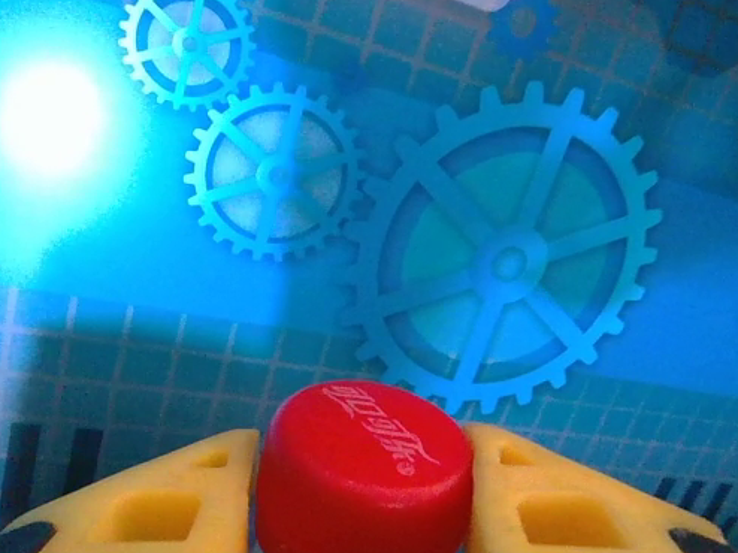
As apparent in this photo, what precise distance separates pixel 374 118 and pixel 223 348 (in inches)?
8.01

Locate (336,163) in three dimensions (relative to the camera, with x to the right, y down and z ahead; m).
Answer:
(-0.023, -0.080, 0.408)

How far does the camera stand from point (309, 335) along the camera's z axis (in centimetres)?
45.6

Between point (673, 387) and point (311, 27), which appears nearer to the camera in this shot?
point (311, 27)

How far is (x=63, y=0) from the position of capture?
32.2cm

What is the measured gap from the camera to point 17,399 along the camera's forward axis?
407 millimetres

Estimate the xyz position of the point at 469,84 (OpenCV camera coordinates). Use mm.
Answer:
(72, -137, 412)

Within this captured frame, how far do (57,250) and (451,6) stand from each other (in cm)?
31.1

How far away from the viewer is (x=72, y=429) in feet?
1.405

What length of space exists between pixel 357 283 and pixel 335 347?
0.057 m

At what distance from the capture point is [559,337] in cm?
52.7

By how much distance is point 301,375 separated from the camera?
1.532 ft

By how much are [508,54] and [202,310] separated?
288mm

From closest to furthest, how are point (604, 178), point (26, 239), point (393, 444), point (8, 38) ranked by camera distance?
1. point (393, 444)
2. point (8, 38)
3. point (26, 239)
4. point (604, 178)

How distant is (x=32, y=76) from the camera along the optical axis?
0.333 metres

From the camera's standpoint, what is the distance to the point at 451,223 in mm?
453

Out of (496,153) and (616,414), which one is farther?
(616,414)

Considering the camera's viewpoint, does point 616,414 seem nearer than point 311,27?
No

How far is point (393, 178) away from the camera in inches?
16.72

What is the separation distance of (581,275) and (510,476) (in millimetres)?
462

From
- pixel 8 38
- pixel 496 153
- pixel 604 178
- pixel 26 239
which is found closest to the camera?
pixel 8 38

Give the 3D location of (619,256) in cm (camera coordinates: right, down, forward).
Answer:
(21.7, -1.8, 51.0)

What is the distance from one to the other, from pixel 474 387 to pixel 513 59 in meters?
0.277
